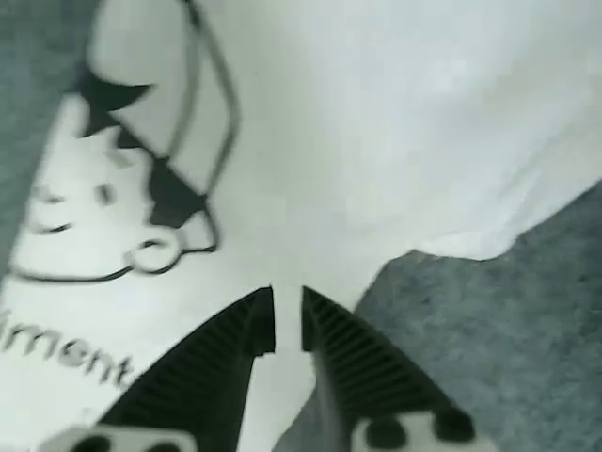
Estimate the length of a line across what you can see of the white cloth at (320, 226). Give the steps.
True size: about 22.7 cm
Edges: (23, 226), (531, 226)
Apparent size = 531 - 23 = 508 px
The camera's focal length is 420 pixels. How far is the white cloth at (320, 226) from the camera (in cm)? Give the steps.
Depth = focal length * true size / apparent size = 420 * 22.7 / 508 = 18.8 cm
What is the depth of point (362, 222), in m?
0.18
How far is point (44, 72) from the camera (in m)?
0.18
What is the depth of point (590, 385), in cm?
19.4
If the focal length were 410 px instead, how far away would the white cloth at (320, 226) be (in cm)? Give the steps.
Depth = focal length * true size / apparent size = 410 * 22.7 / 508 = 18.3 cm
